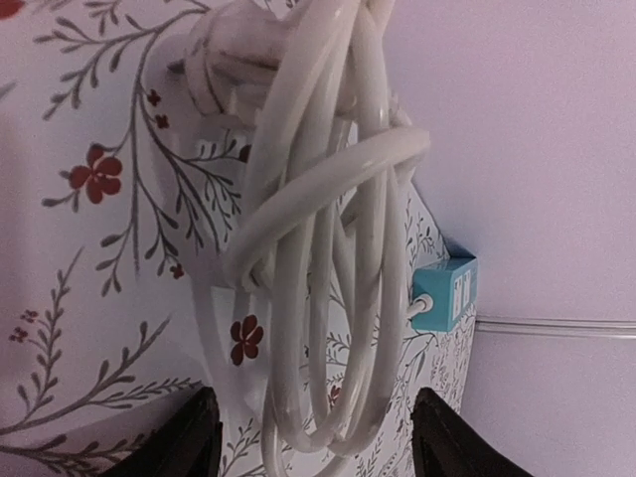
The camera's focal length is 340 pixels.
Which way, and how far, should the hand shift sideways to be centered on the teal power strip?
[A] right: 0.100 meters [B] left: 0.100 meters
A
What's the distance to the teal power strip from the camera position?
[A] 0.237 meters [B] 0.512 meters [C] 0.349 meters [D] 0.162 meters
A
